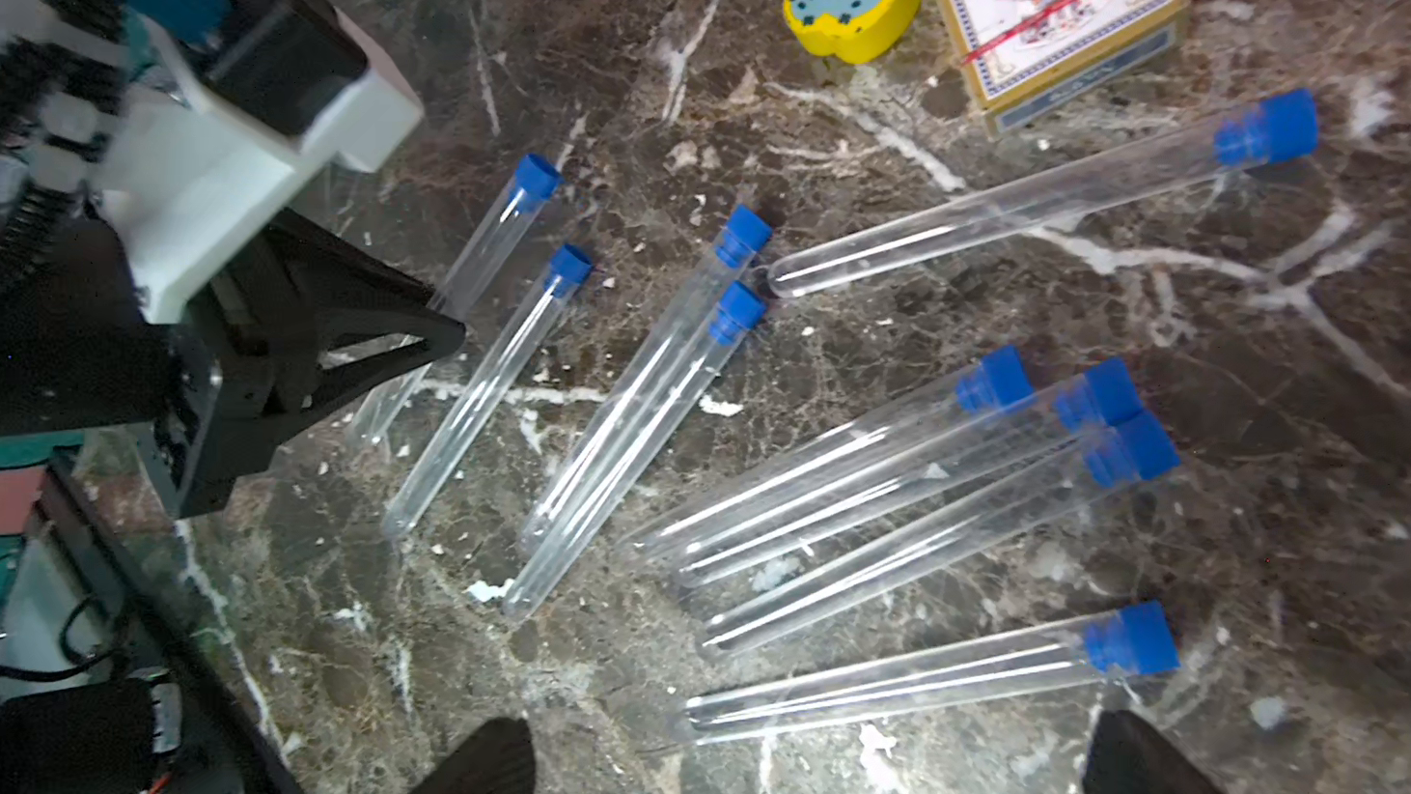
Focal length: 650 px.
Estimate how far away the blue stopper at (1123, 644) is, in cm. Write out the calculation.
True size ≈ 2.0 cm
Opposite edges: (1088, 654), (1171, 633)
Apparent size = √((1171 - 1088)² + (654 - 633)²) = 86 px
Distance from the camera = focal length × true size / apparent size = 650 × 2.0 / 86 = 15.1 cm
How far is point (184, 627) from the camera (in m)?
0.397
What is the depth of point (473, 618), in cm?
28.8
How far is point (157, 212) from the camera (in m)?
0.178
